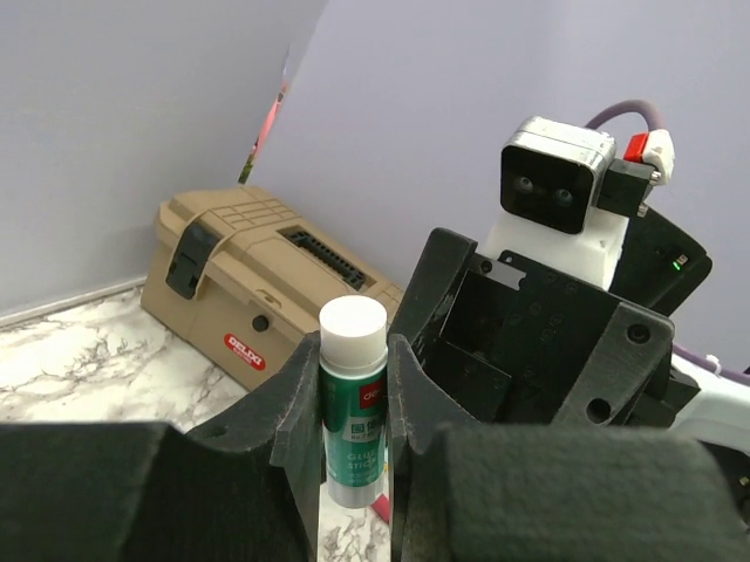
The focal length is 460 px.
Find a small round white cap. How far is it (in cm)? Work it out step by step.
Location: (353, 319)
Edges: (321, 335), (386, 335)
Apparent size = 386 - 321 = 65 px
Physical size: about 1.7 cm
Depth = focal length * physical size / apparent size = 460 * 1.7 / 65 = 12.0 cm
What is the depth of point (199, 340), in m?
0.72
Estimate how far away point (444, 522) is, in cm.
3.1
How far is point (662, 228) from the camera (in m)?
0.24
